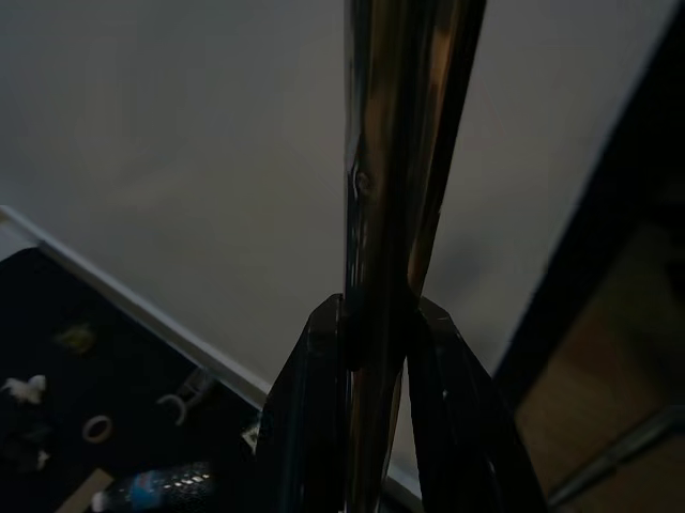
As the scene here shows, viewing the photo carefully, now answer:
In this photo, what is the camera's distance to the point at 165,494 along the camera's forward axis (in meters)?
0.755

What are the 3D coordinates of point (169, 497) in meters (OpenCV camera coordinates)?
(-0.309, 0.408, 0.759)

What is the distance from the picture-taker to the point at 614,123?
0.230m

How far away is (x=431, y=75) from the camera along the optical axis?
67 millimetres

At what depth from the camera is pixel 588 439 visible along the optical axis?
89.9 centimetres

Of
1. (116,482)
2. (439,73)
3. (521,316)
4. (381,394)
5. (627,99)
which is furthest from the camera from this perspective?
(116,482)

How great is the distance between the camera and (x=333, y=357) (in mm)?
78

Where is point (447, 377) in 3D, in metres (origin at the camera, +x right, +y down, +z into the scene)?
(0.017, 0.019, 0.074)

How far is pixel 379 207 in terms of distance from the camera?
7.9 cm

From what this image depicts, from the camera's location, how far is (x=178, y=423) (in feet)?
2.847

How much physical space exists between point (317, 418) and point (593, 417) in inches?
41.43

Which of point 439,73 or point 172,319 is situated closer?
point 439,73

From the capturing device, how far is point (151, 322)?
3.283ft

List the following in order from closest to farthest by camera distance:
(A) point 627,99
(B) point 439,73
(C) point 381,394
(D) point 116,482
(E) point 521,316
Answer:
(B) point 439,73 → (C) point 381,394 → (A) point 627,99 → (E) point 521,316 → (D) point 116,482

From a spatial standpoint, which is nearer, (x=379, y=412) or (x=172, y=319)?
(x=379, y=412)

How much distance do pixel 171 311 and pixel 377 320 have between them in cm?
88.6

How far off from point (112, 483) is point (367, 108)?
93.7cm

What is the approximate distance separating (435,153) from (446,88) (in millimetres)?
11

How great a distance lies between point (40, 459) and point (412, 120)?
1.019 meters

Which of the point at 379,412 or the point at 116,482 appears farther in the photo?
the point at 116,482

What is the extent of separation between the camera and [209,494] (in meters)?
0.786

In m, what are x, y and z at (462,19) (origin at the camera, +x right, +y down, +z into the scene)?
(0.017, -0.036, 0.064)
